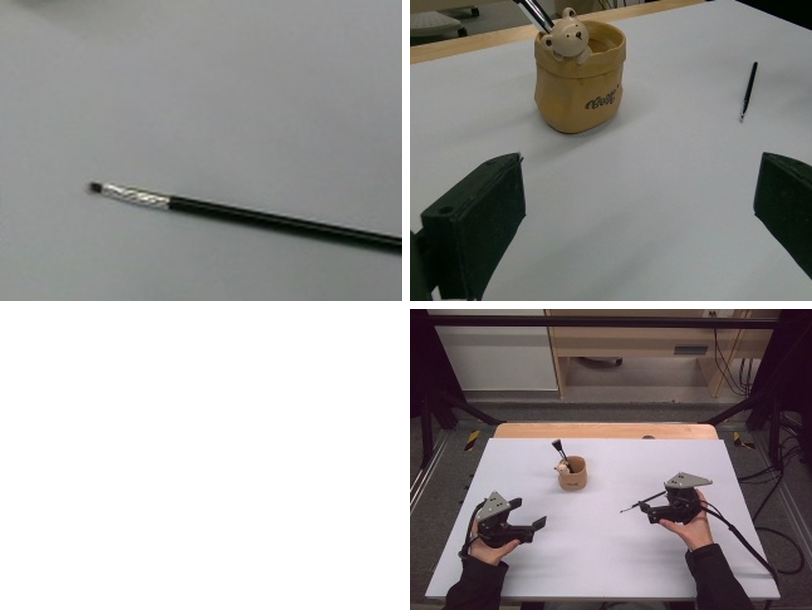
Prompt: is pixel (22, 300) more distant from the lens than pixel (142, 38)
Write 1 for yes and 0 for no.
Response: 0

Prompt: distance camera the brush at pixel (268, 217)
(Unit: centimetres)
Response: I'd say 21 cm.

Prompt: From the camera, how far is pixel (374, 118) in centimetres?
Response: Depth: 25 cm.

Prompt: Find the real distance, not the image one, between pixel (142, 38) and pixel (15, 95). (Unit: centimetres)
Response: About 7 cm apart.

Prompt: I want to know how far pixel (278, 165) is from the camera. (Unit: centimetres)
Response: 23 cm.

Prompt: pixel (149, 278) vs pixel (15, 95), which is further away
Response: Pixel (15, 95) is the farther one.

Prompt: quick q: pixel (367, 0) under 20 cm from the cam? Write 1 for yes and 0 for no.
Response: 0

